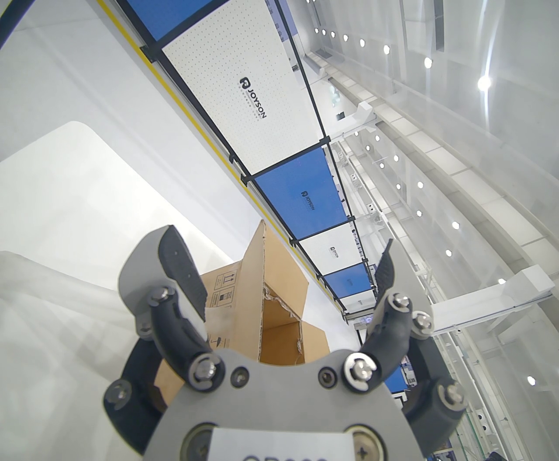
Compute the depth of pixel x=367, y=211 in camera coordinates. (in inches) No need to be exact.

301

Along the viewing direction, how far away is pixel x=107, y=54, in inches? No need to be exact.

49

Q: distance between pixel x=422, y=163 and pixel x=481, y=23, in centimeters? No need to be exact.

432

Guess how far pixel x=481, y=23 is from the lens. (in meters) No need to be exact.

4.66

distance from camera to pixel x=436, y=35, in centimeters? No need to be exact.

615

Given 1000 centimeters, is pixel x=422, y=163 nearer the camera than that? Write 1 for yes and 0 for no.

1

